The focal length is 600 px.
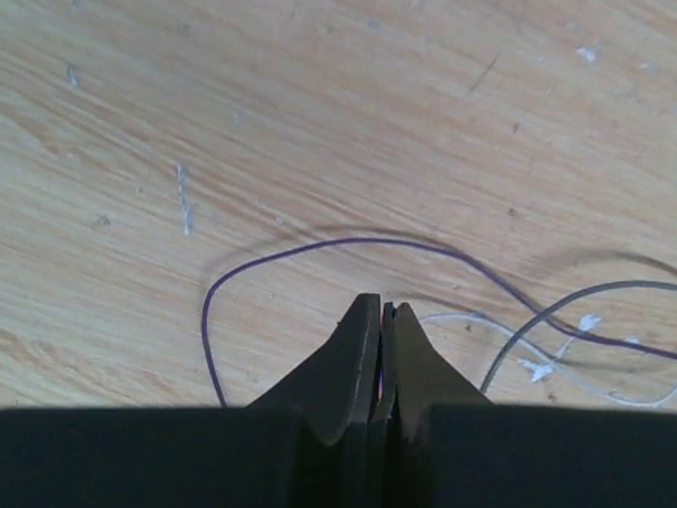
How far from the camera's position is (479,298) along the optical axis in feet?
0.786

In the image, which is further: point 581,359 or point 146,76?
point 581,359

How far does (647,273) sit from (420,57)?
135 mm

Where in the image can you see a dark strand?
[347,242]

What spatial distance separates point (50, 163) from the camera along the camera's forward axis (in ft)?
0.686

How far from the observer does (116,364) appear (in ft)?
0.727

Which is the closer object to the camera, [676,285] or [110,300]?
[110,300]

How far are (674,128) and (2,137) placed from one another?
25.9 cm

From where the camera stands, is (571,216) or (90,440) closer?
(90,440)

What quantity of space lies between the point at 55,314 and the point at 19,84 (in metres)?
0.079

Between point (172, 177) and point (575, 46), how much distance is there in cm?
16.5

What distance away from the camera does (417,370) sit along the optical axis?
0.095 metres

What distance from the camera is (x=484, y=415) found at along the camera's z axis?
0.034 meters

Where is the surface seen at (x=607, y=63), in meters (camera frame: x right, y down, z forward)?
(0.110, -0.078, 0.235)

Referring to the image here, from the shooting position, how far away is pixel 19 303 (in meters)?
0.214

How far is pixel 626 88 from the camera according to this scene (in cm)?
23.8

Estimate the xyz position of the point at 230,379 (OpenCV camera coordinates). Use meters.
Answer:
(-0.040, 0.047, 0.228)

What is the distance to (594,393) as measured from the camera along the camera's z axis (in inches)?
9.98
